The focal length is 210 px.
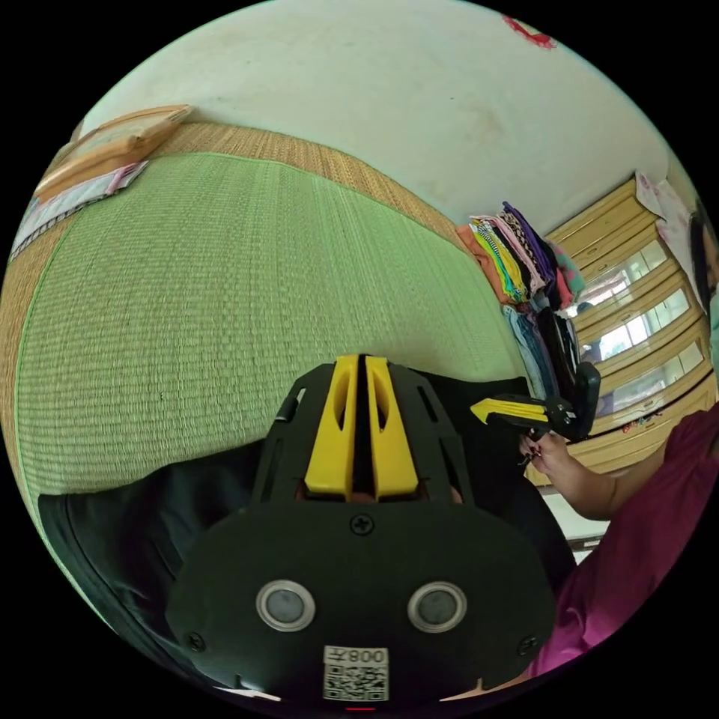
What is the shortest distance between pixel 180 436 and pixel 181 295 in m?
0.194

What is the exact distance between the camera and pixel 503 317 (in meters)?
1.009

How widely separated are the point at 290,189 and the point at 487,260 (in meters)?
1.238

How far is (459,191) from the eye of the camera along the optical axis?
0.993m

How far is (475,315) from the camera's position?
0.725 meters

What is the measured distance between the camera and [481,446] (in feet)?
1.427

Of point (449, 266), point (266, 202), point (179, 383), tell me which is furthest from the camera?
point (449, 266)

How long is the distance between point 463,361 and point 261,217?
0.610 metres

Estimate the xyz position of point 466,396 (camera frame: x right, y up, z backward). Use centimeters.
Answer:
(25.5, -7.2, -47.4)

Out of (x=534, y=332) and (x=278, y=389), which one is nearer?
(x=278, y=389)

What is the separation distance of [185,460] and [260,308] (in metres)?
0.232

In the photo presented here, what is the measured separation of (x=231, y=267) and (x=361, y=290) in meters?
0.253

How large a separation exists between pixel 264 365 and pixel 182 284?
0.182 metres

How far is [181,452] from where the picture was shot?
0.579ft

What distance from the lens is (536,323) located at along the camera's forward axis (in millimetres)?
894

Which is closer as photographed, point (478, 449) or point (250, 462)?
point (250, 462)

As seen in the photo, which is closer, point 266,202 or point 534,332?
point 266,202

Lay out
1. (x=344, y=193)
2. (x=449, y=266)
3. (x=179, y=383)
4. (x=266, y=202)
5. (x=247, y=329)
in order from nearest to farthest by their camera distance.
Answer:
(x=179, y=383) < (x=247, y=329) < (x=266, y=202) < (x=344, y=193) < (x=449, y=266)

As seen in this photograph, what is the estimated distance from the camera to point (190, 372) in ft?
0.694

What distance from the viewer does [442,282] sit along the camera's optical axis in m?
0.662

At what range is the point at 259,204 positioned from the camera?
0.351 meters

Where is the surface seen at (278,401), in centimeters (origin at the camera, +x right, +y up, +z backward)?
(-10.9, -4.6, -26.2)

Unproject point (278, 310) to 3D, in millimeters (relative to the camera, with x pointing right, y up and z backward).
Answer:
(-130, 88, -306)
